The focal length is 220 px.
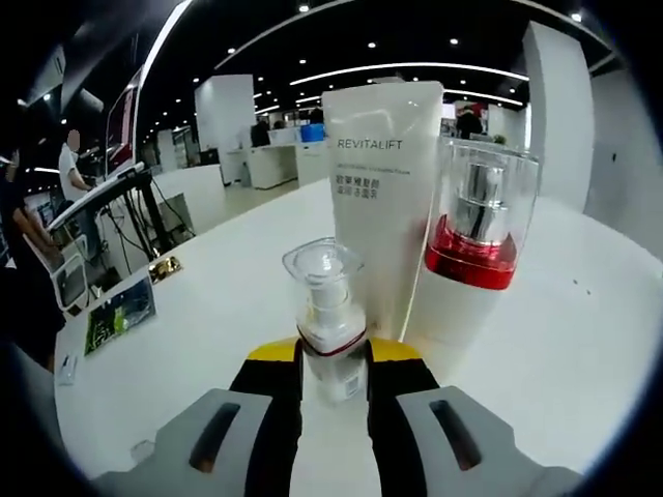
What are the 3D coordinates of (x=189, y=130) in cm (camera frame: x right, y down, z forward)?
(-352.5, -277.4, 395.0)

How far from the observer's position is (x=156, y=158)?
3619 mm

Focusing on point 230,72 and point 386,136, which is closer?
point 386,136

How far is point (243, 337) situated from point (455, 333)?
0.184m

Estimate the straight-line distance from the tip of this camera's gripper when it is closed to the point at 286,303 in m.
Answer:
0.118

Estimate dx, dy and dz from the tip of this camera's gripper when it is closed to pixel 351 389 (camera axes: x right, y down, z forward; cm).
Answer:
(0.1, 4.4, -0.2)

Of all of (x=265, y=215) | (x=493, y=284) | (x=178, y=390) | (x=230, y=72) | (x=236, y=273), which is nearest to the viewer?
(x=493, y=284)

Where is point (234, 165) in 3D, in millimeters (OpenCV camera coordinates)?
(-1982, -1592, 3872)

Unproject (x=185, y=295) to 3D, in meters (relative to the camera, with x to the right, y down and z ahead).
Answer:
(-0.197, 0.068, 0.238)

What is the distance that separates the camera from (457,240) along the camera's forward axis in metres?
0.071

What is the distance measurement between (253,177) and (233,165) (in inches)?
35.61

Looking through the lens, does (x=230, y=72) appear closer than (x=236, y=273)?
No

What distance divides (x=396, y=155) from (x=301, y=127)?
3077 mm

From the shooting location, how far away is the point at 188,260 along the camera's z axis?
0.316 meters

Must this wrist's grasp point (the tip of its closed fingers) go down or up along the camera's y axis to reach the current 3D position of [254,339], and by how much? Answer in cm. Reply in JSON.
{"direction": "down", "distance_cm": 3.5}

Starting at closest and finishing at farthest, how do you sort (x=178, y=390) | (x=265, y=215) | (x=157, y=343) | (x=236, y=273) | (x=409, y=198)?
(x=409, y=198) < (x=178, y=390) < (x=157, y=343) < (x=236, y=273) < (x=265, y=215)

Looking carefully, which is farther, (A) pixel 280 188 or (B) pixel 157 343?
(A) pixel 280 188

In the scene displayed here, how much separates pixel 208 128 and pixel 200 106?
2.269ft

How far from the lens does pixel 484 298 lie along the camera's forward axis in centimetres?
6.6

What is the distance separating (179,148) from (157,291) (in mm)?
5665

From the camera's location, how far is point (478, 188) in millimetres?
63

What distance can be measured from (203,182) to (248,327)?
1828mm

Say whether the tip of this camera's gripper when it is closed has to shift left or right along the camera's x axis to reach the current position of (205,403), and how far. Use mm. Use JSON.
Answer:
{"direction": "left", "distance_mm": 52}

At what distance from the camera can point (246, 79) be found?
3405 millimetres

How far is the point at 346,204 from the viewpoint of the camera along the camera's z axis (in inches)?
4.00

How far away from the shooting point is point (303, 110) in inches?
181.96

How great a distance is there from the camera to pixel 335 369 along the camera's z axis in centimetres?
10.0
